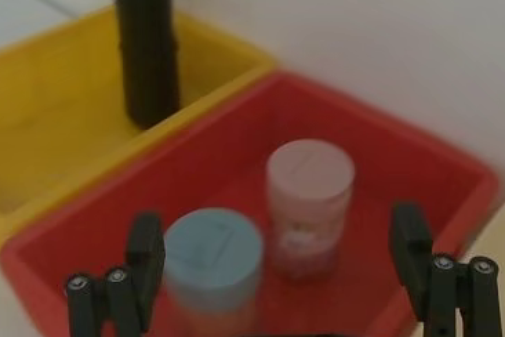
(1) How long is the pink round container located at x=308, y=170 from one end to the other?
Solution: 8.4 cm
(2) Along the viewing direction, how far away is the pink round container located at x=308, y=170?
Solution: 31.0 cm
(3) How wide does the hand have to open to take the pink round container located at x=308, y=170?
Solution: 4.3 cm
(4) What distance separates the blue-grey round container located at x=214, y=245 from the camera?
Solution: 26.4 cm
